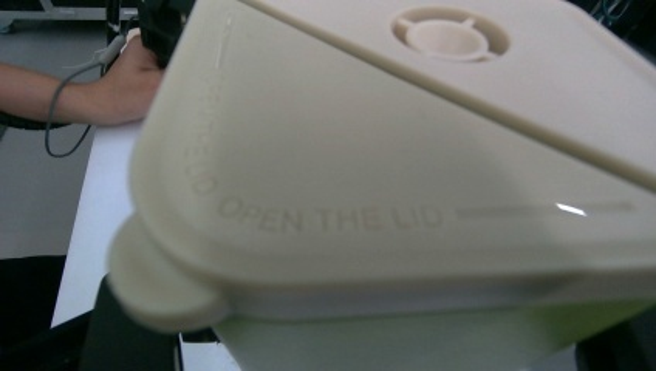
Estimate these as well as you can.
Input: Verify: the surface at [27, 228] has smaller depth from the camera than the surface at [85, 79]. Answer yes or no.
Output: no
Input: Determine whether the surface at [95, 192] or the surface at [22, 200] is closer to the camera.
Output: surface at [95, 192]
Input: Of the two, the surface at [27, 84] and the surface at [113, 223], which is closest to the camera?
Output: surface at [113, 223]
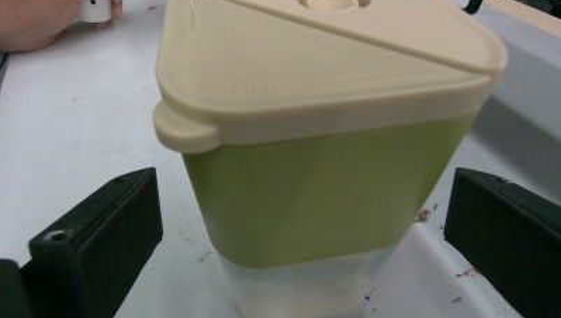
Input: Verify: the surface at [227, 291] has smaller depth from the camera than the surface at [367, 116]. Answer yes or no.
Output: no
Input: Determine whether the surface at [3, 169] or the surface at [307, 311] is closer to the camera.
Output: surface at [307, 311]
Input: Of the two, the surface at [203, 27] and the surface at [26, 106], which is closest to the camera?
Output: surface at [203, 27]
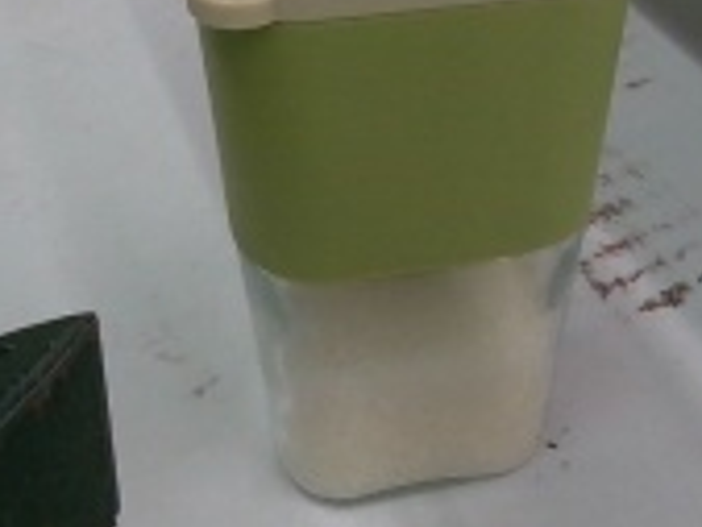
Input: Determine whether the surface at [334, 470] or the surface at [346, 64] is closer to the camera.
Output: surface at [346, 64]
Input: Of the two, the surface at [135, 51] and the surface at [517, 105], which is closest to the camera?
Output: surface at [517, 105]
